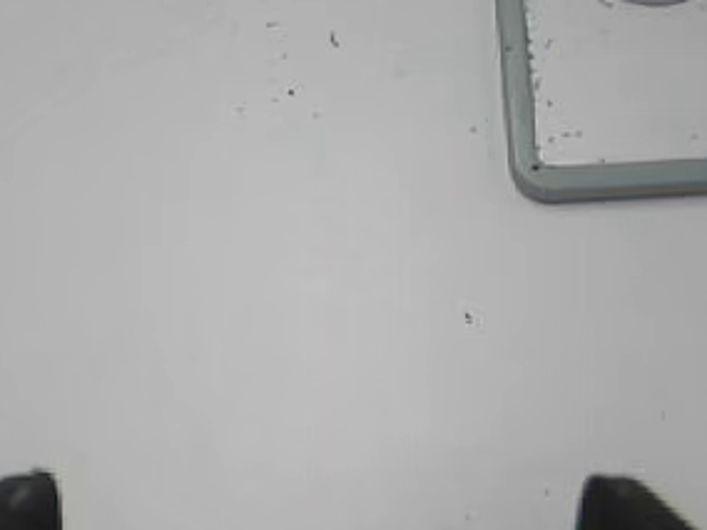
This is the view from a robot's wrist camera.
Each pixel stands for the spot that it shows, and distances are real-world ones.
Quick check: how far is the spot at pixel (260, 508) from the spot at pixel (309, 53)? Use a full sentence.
The actual distance between the spot at pixel (260, 508) and the spot at pixel (309, 53) is close to 14.0 cm.
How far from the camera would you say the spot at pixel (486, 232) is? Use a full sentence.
The distance from the camera to the spot at pixel (486, 232) is 36.0 cm.
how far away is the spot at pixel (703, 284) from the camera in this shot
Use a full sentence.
The distance between the lens and the spot at pixel (703, 284) is 35.2 cm.
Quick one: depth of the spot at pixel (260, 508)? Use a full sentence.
In camera coordinates, the spot at pixel (260, 508) has a depth of 34.1 cm.
